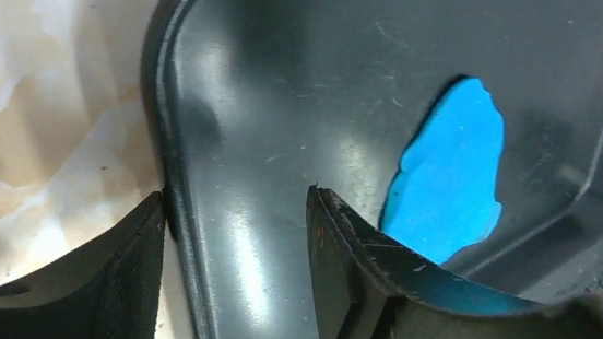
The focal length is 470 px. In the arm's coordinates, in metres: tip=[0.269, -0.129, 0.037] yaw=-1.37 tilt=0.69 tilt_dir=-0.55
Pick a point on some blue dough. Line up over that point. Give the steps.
Blue dough: pixel (442, 208)
Going straight down, the gripper lands at: (209, 170)
Gap right in the picture ≈ 0.141 m
Gap up in the picture ≈ -0.057 m
Picture right, in the arm's axes = (cos(yaw), sin(yaw)) = (cos(-1.37), sin(-1.37)) = (0.199, -0.980)
Picture up, in the arm's axes = (-sin(yaw), cos(yaw)) = (0.980, 0.199)
Move = gap right × picture right + gap up × picture up = 0.141 × (0.199, -0.980) + (-0.057) × (0.980, 0.199) = (-0.028, -0.150) m
Goal = tip + move = (0.269, -0.129) + (-0.028, -0.150) = (0.241, -0.279) m
Distance to move = √((-0.028)² + (-0.150)²) = 0.153 m
Lined up to begin with (within 0.02 m)? 0.153 ≥ 0.02, so no
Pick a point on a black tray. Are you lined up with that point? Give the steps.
Black tray: pixel (323, 19)
Going straight down, the gripper lands at: (209, 170)
Gap right in the picture ≈ 0.046 m
Gap up in the picture ≈ 0.050 m
Picture right, in the arm's axes = (cos(yaw), sin(yaw)) = (cos(-1.37), sin(-1.37)) = (0.199, -0.980)
Picture up, in the arm's axes = (-sin(yaw), cos(yaw)) = (0.980, 0.199)
Move = gap right × picture right + gap up × picture up = 0.046 × (0.199, -0.980) + 0.050 × (0.980, 0.199) = (0.058, -0.035) m
Goal = tip + move = (0.269, -0.129) + (0.058, -0.035) = (0.327, -0.164) m
Distance to move = √(0.058² + (-0.035)²) = 0.068 m
Lined up (within 0.02 m)? 0.068 ≥ 0.02, so no
